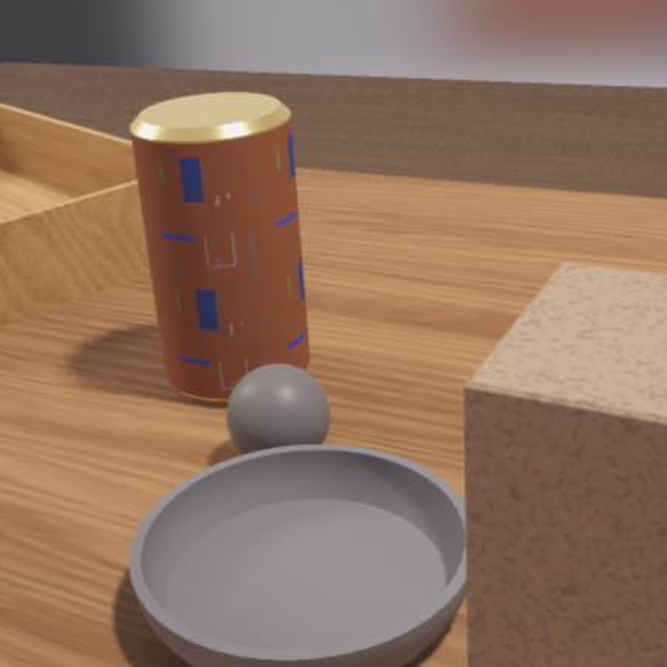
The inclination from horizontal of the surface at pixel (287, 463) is 81 degrees.
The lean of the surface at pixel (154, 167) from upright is 0 degrees.
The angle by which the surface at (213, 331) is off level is 90 degrees.
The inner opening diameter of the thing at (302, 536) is 10.1 centimeters.
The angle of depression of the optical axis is 26 degrees.
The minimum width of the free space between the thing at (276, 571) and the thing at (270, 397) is 0.5 centimeters.
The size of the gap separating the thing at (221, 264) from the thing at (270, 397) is 2.6 centimeters.
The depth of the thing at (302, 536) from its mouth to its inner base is 1.7 centimeters.
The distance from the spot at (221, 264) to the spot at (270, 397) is 6.7 centimeters.
